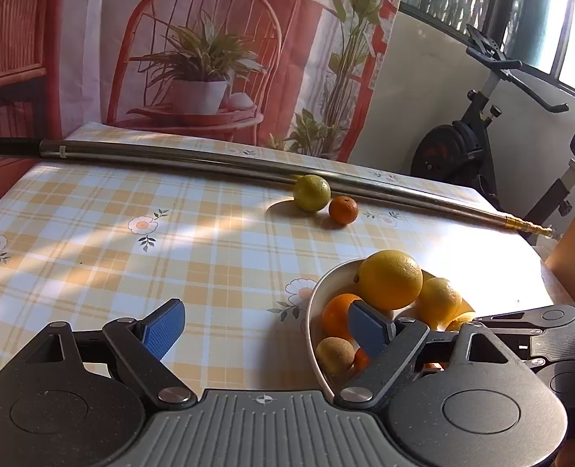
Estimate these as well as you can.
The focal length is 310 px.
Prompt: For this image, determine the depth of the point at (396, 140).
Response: 1.547m from the camera.

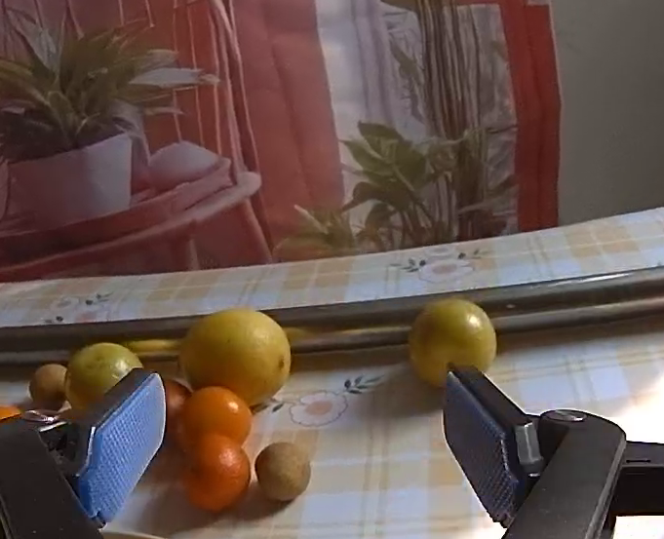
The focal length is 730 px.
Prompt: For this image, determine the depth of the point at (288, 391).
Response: 0.412m from the camera.

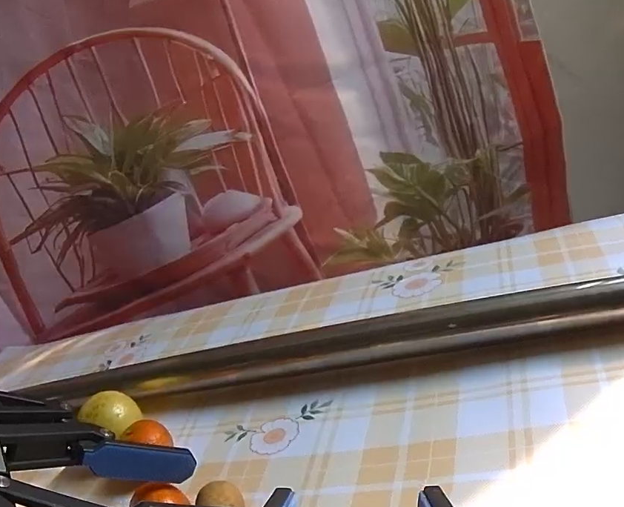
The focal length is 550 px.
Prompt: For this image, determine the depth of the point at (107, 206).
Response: 0.717m from the camera.

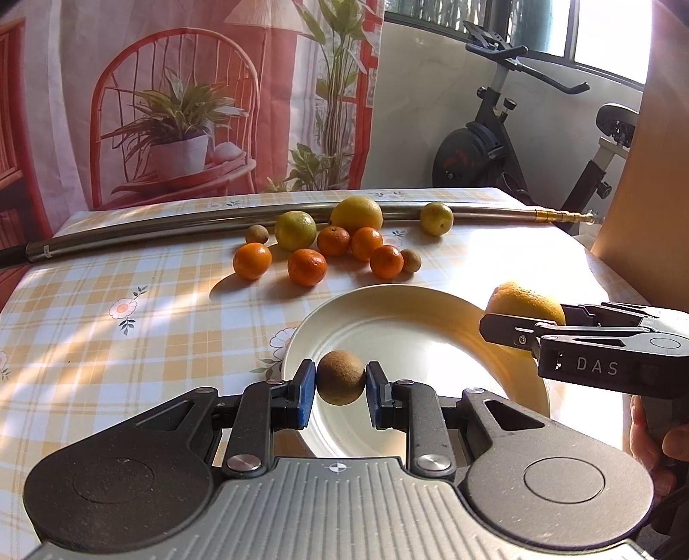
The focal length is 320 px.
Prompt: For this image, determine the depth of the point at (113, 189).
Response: 0.510m from the camera.

